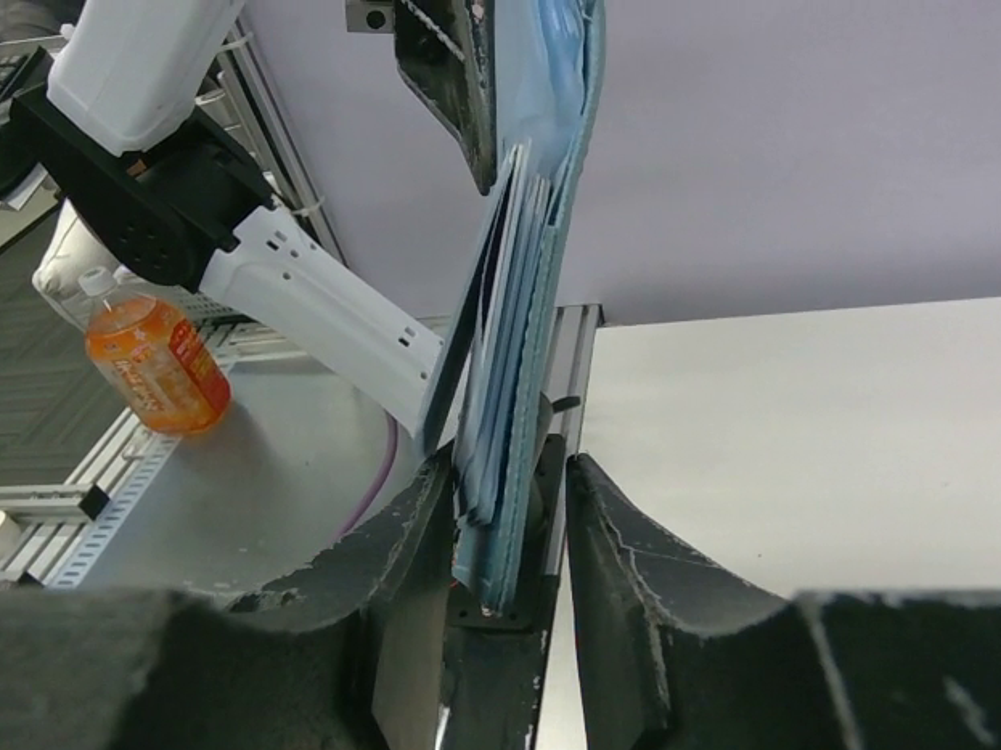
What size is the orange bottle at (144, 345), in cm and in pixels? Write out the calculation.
Real size ≈ 20.3 cm
Opposite edges: (86, 271), (208, 427)
Apparent size = sqrt((208 - 86)^2 + (427 - 271)^2) = 198 px
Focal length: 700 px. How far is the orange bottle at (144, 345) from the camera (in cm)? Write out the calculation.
Depth = focal length * real size / apparent size = 700 * 20.3 / 198 = 71.8 cm
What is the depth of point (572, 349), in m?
0.754
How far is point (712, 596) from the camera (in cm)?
7.4
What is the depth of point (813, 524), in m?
0.528
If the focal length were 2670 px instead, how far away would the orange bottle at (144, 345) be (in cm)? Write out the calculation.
Depth = focal length * real size / apparent size = 2670 * 20.3 / 198 = 273.7 cm
